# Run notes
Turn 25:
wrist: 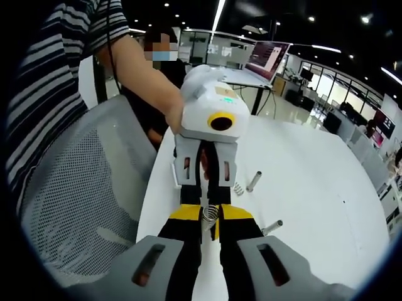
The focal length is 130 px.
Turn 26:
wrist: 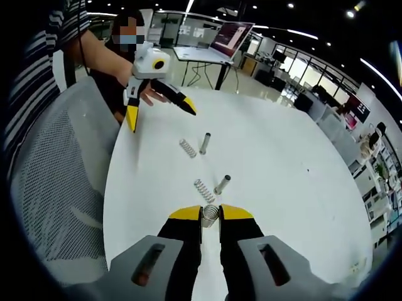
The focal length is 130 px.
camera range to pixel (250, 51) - 419.7 cm
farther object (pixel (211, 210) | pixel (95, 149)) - pixel (95, 149)
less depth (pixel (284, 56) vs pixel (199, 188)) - pixel (199, 188)
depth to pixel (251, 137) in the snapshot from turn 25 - 43.5 cm
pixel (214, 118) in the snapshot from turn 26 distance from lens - 42.9 cm
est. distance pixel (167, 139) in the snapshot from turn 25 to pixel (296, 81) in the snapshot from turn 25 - 548.9 cm
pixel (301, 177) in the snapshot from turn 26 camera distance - 33.8 cm
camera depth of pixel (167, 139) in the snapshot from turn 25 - 37.5 cm
